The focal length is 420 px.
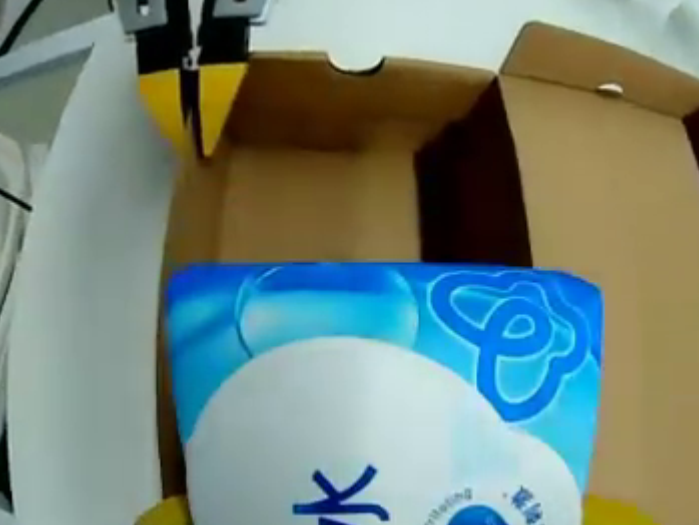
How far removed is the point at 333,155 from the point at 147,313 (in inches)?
6.15

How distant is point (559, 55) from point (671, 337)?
0.521 ft

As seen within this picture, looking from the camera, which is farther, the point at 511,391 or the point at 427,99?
the point at 427,99

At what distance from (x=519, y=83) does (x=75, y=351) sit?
305 millimetres

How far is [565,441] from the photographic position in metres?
0.070

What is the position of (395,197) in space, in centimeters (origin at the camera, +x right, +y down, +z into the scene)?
(3.0, -4.2, 27.1)

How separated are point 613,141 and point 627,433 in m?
0.154

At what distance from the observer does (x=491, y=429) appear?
0.215 feet

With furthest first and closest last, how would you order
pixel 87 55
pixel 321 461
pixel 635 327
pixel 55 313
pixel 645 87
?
pixel 87 55
pixel 55 313
pixel 645 87
pixel 635 327
pixel 321 461

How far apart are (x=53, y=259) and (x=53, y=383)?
8.3 cm

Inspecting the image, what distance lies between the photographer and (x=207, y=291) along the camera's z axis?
78 millimetres

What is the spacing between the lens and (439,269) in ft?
0.256

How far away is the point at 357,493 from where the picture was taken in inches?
2.34

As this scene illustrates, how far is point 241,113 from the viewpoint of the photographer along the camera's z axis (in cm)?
23.6

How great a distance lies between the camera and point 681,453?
0.482 feet

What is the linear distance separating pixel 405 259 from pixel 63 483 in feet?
0.874

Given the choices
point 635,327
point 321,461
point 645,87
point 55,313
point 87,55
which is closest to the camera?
point 321,461

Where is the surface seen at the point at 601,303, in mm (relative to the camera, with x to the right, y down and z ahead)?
(54, 8, 80)

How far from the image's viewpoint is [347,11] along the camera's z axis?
1.083 feet

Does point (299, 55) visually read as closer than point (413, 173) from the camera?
Yes

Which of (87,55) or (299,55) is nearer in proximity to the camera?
(299,55)

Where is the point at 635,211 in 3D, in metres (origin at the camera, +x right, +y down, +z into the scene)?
(0.146, -0.030, 0.181)

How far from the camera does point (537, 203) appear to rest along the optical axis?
17.5 centimetres
